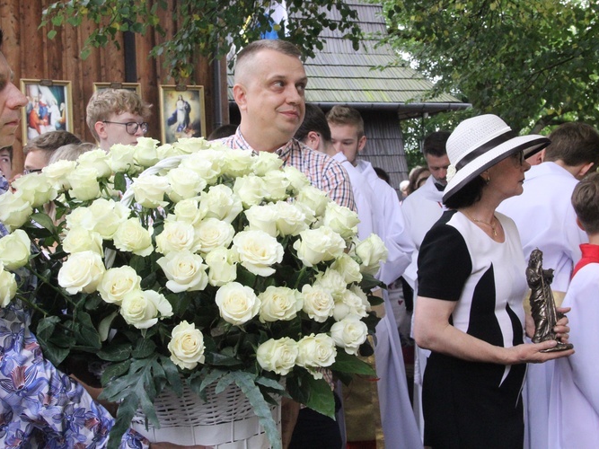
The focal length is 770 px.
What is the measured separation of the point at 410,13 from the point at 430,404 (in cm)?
545

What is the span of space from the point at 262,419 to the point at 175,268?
0.37m

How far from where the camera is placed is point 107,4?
5776 millimetres

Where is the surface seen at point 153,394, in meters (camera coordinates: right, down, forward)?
(-0.31, 0.36, 1.62)

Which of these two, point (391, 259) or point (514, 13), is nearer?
point (391, 259)

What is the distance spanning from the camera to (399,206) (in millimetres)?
5481

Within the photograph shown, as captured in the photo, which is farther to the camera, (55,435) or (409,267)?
(409,267)

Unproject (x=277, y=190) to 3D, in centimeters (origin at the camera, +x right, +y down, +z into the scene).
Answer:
(-6, -8, 192)

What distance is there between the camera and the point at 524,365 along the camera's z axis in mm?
3180

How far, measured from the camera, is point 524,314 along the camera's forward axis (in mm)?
3272

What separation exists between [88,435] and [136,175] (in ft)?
2.27

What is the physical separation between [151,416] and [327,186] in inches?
71.4

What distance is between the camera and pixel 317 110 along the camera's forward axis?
203 inches

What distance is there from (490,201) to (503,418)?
89 cm

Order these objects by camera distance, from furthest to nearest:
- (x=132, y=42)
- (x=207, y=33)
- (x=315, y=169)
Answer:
(x=132, y=42), (x=207, y=33), (x=315, y=169)

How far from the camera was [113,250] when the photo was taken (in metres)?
1.81

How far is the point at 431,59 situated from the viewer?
482 inches

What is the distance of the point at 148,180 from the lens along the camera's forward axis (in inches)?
71.2

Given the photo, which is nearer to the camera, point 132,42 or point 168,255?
point 168,255

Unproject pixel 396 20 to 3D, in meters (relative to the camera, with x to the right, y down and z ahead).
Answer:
(1.58, -3.33, 12.49)

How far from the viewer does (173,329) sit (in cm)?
167

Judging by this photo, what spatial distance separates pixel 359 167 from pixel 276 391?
409 centimetres

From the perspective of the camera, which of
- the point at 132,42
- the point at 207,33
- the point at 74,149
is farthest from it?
the point at 132,42
